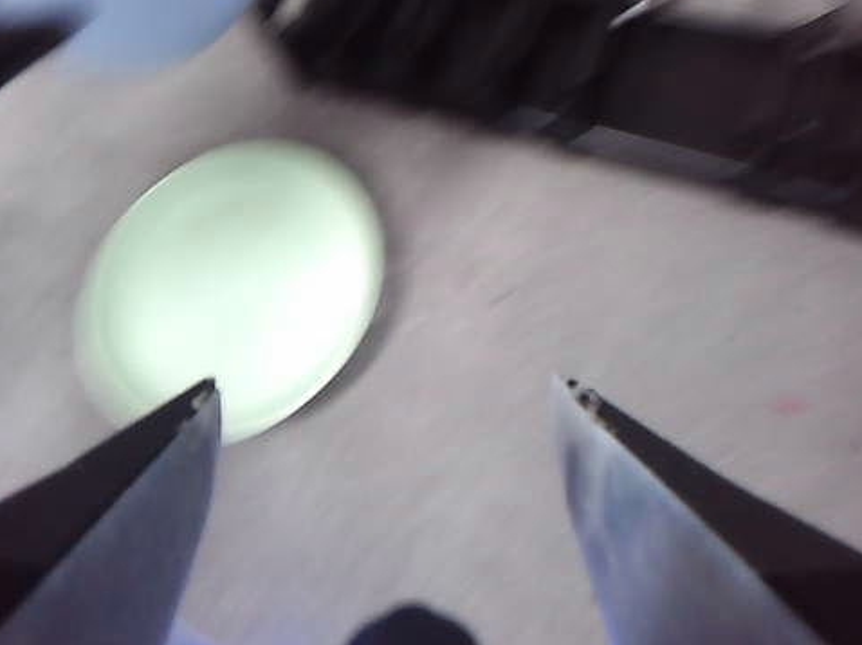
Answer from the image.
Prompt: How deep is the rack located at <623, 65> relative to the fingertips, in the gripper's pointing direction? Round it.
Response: 40 centimeters.

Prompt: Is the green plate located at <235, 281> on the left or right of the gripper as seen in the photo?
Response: Left.

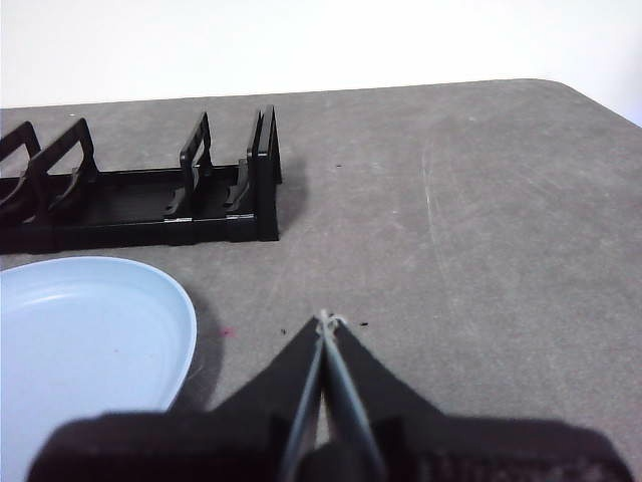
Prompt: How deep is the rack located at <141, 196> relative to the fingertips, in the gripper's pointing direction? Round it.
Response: 30 centimeters.

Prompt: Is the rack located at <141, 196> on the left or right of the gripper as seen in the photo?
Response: Left.

